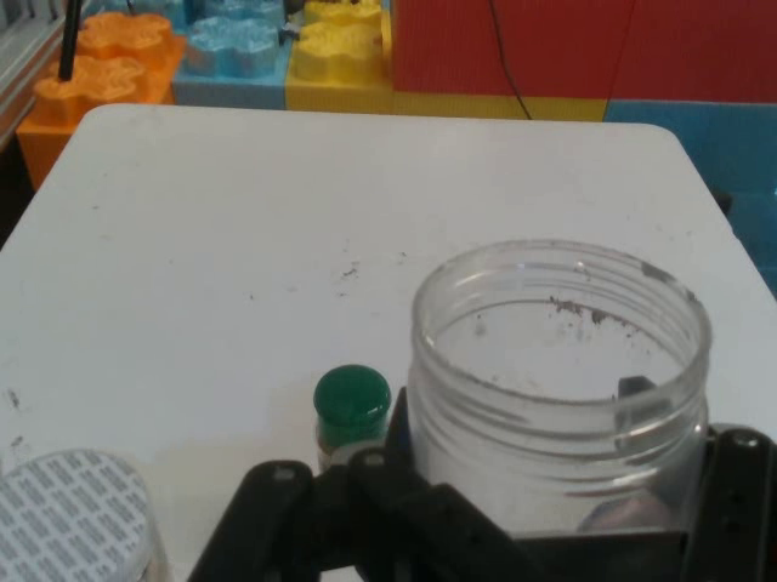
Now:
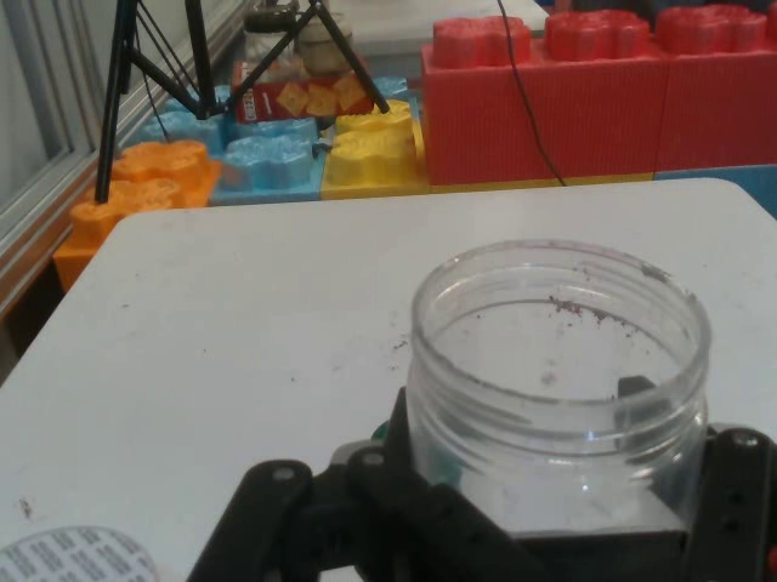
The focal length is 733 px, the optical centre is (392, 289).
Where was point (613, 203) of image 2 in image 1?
[560, 141]
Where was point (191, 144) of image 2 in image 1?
[155, 20]
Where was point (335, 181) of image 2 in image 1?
[300, 75]
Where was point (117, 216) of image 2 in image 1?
[80, 97]
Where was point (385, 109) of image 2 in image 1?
[356, 1]
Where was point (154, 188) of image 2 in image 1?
[118, 68]
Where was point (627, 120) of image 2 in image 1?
[589, 45]
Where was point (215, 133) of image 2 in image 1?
[180, 7]
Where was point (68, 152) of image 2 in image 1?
[29, 17]
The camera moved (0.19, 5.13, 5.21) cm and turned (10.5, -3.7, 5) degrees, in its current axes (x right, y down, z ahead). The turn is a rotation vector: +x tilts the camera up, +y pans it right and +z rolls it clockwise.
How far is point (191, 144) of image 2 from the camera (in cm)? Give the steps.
Same point in image 1: (155, 20)
Lens distortion: small
With the camera's turn undone = (155, 20) rotated by (-10.5, 3.7, -5) degrees = (200, 186)
Shift in y = 186 - 144 = 42 px
Pixels from centre = 186 - 289 = -103 px
Depth = (focal length * move down - pixels from centre * move ahead) / shift = (733 * 5.13 - (-103) * 5.21) / 42 = (3760.29 - (-536.63)) / 42 = 4296.92 / 42 = 102.3 cm
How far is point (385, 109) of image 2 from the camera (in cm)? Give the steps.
Same point in image 1: (356, 1)
Lens distortion: small
With the camera's turn undone = (356, 1) rotated by (-10.5, 3.7, -5) degrees = (386, 149)
Shift in y = 149 - 109 = 40 px
Pixels from centre = 149 - 289 = -140 px
Depth = (focal length * move down - pixels from centre * move ahead) / shift = (733 * 5.13 - (-140) * 5.21) / 40 = (3760.29 - (-729.4)) / 40 = 4489.69 / 40 = 112.2 cm
